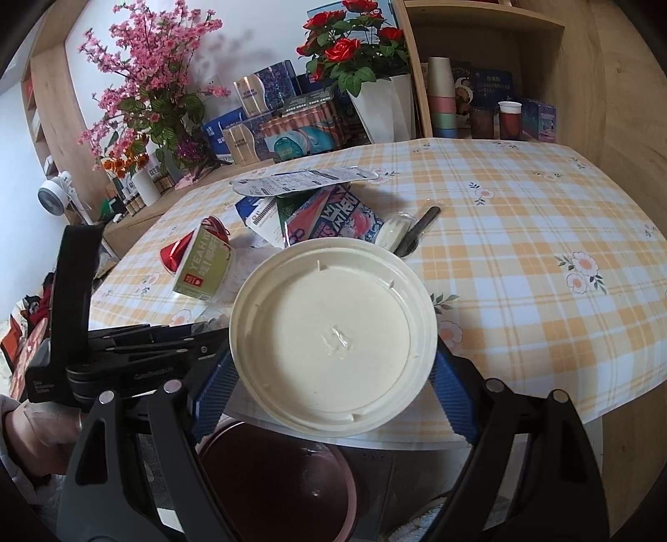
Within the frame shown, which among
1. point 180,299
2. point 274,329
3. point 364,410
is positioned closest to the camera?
point 364,410

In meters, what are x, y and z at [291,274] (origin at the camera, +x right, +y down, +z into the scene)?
(-0.022, 0.004, 0.128)

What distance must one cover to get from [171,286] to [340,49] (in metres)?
0.547

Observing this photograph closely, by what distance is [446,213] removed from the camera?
0.298 metres

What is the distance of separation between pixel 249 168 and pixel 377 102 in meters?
0.514

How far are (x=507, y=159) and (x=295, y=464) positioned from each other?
762mm

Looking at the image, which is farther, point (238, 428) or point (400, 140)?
point (400, 140)

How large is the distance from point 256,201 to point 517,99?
85.9 cm

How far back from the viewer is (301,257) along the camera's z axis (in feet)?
0.414

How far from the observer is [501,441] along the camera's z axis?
0.046 metres

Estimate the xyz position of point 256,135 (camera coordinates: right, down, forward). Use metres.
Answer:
(-0.271, -0.459, 0.783)

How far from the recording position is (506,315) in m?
0.176

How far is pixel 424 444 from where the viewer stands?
0.462 feet

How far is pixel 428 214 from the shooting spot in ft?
0.986

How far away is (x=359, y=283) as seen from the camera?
125 mm

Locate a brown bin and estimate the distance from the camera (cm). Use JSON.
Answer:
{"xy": [279, 479], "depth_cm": 40.2}

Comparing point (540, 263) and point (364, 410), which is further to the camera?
point (540, 263)

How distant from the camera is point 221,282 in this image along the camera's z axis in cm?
25.3

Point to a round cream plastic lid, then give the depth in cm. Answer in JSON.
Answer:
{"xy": [330, 335], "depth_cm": 11.1}
